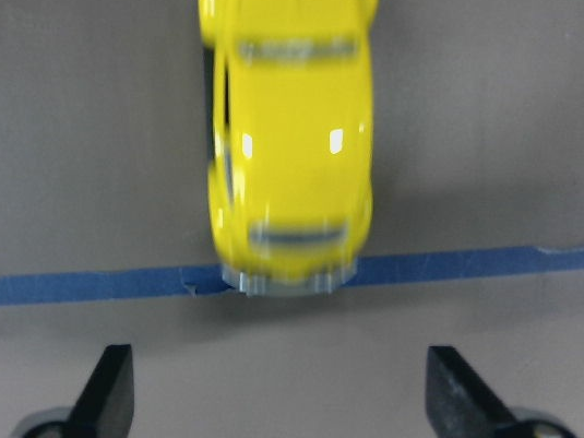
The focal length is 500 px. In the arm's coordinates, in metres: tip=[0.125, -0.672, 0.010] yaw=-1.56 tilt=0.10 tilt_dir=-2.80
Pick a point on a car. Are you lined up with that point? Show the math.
Car: at (288, 99)
Going straight down, the gripper lands at: (274, 344)
Offset right in the picture ~ 0.000 m
Offset up in the picture ~ 0.083 m
Picture right, in the arm's axes = (cos(yaw), sin(yaw)) = (cos(-1.56), sin(-1.56)) = (0.011, -1.000)
Picture up, in the arm's axes = (-sin(yaw), cos(yaw)) = (1.000, 0.011)
Move = offset right * picture right + offset up * picture up = 0.000 * (0.011, -1.000) + 0.083 * (1.000, 0.011) = (0.083, 0.001) m
Goal = tip + move = (0.125, -0.672) + (0.083, 0.001) = (0.208, -0.671) m
Length of the move = sqrt(0.083**2 + 0.001**2) = 0.083 m
Lined up (within 0.02 m)? 0.083 >= 0.02, so no
